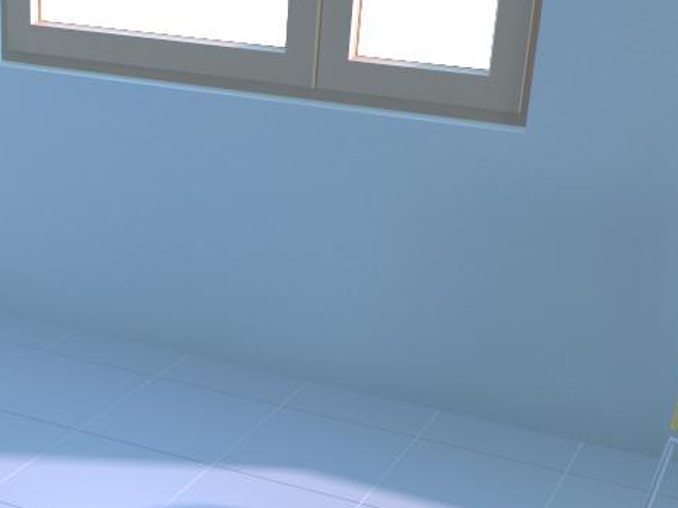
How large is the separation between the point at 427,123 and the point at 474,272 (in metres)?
0.37

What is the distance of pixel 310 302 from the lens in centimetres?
333

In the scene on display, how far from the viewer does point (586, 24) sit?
9.60 ft

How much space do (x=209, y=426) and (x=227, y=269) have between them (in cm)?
50

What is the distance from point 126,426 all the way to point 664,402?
4.09 ft

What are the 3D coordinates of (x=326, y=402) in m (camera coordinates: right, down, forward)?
(-0.03, 0.37, 3.26)

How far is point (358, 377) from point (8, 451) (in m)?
0.94

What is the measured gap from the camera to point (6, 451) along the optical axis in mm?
2833

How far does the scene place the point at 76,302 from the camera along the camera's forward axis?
3.59m

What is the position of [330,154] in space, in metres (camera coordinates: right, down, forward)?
(-0.02, -0.24, 3.21)

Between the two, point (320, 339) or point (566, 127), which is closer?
point (566, 127)

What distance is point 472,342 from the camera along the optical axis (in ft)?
10.5

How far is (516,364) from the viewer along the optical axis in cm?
317

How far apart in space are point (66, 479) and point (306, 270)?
88 centimetres

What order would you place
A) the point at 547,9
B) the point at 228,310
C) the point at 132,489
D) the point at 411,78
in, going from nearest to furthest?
the point at 132,489 < the point at 547,9 < the point at 411,78 < the point at 228,310

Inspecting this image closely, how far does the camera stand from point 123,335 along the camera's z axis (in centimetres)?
356

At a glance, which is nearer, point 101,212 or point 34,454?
point 34,454

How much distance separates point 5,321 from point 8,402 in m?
0.57

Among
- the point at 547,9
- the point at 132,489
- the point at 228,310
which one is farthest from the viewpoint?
the point at 228,310

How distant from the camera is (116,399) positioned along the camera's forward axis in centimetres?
317

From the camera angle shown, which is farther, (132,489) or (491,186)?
(491,186)

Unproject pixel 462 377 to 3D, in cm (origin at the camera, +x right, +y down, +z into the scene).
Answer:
(30, 31, 323)

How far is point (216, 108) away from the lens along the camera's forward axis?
3288 millimetres
